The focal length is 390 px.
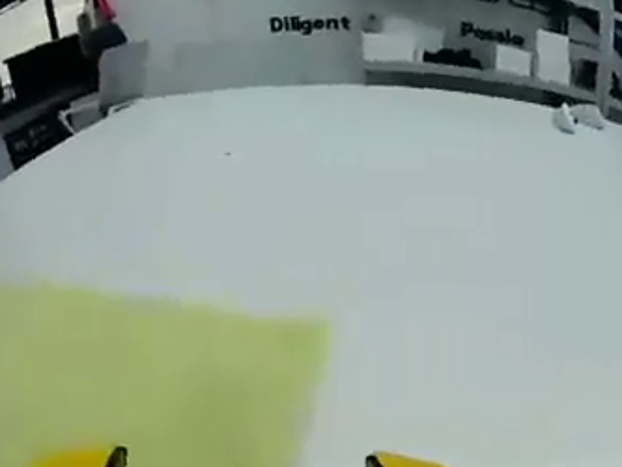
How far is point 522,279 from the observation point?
0.298 metres

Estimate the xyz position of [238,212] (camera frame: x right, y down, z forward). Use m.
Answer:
(-0.074, -0.022, 0.403)

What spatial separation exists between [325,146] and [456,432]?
0.459 m

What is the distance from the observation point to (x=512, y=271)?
0.306 m

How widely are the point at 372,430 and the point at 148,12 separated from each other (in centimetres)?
278.8

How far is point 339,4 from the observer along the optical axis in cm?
235.1

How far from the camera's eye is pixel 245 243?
1.145ft

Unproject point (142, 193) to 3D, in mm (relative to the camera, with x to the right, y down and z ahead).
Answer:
(-209, -54, 463)

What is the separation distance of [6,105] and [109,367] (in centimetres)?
292.3

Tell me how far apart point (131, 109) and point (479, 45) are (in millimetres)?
2384

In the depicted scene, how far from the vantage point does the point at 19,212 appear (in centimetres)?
45.3

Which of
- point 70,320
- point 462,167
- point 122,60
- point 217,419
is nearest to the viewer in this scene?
point 217,419

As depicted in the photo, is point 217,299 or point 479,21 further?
point 479,21

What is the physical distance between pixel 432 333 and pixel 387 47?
6.593 ft

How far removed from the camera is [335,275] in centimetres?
30.6

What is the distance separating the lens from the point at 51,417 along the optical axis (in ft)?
0.585

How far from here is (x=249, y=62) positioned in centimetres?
258.1

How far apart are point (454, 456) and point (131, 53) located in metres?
2.431

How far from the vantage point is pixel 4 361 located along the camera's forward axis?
212mm

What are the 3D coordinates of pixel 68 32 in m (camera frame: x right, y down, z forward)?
(-2.128, -1.972, 2.823)

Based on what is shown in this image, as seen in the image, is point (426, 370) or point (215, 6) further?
point (215, 6)

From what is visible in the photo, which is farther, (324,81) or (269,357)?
(324,81)

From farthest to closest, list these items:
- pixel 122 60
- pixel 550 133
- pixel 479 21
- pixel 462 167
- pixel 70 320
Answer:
pixel 479 21 → pixel 122 60 → pixel 550 133 → pixel 462 167 → pixel 70 320
